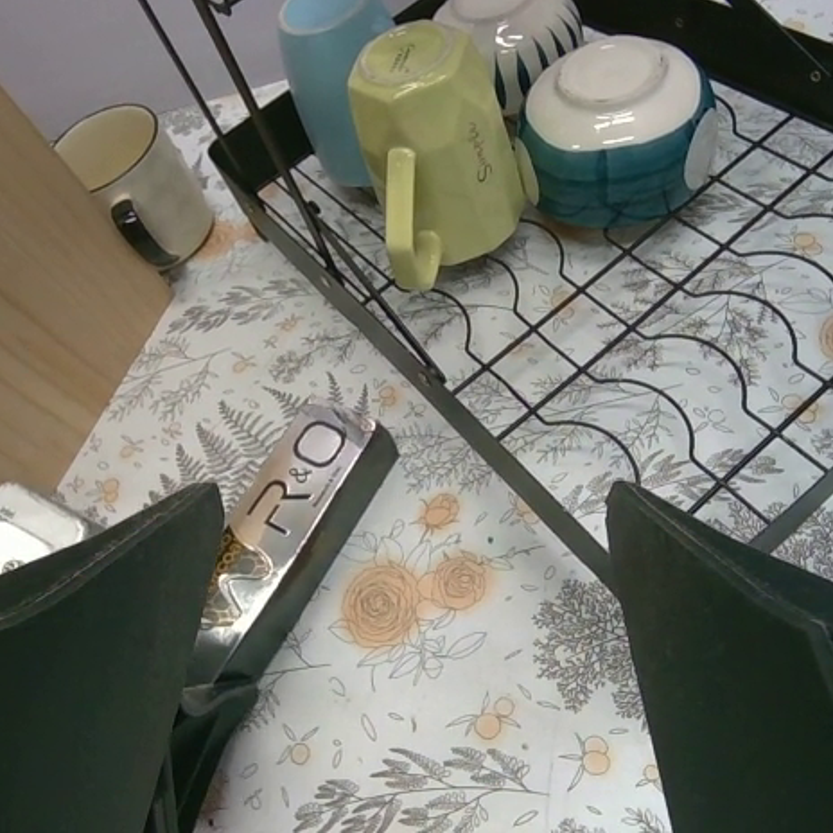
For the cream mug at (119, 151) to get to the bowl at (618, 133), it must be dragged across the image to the right.
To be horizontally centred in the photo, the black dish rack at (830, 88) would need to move left.
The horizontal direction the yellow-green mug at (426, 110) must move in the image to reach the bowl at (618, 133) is right.
